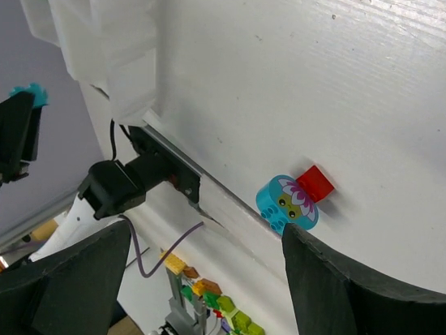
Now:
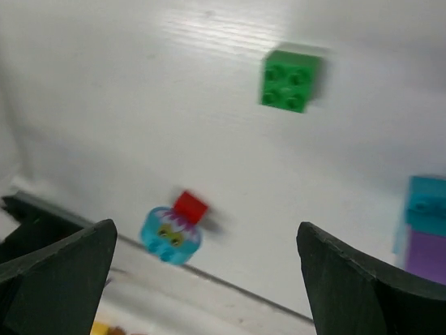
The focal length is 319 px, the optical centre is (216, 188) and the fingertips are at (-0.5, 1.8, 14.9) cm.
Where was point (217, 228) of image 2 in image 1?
[334, 211]
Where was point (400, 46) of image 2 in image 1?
out of view
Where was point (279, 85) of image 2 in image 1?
out of view
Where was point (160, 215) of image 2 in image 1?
[283, 184]
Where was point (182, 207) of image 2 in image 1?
[307, 181]
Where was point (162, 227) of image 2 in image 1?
[282, 196]
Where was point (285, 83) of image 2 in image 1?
out of view
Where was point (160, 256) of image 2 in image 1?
[272, 224]
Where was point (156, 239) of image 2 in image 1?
[273, 206]
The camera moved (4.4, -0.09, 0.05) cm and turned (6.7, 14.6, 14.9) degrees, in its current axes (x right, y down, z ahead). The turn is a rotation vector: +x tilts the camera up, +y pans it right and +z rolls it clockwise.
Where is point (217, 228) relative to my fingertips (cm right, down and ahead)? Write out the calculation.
Match in image 1: (334, 211)
Lens distortion: small
Without the rotation = (334, 211) rotated by (-6.7, -14.6, -14.9) degrees = (256, 227)
Shift in x = 256 - 217 = 39 px
Pixels from centre = 256 - 216 = 40 px
Depth = (focal length * move right - pixels from centre * move ahead) / shift = (319 * 4.4 - 40 * 0.05) / 39 = (1403.6 - 2) / 39 = 1401.6 / 39 = 35.9 cm
Right of the camera = (x - centre x) * depth / focal length = (217 - 216) * 35.9 / 319 = 0.1 cm
Down from the camera = (y - centre y) * depth / focal length = (228 - 188) * 35.9 / 319 = 4.5 cm
From the fingertips = (right, down, depth) - fingertips = (0.1, 4.5, 35.9) - (-0.5, 1.8, 14.9) = (0.6, 2.7, 21.0) cm
Between the fingers? no
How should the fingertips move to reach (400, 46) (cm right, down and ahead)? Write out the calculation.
Match in image 1: out of view, so can't triangulate
Estimated depth ~ 17.7 cm
Right of the camera ~ 10.4 cm
Down from the camera ~ -8.0 cm
From the fingertips = (right, down, depth) - fingertips = (10.4, -8.0, 17.7) - (-0.5, 1.8, 14.9) = (10.9, -9.8, 2.8) cm
Between the fingers? no
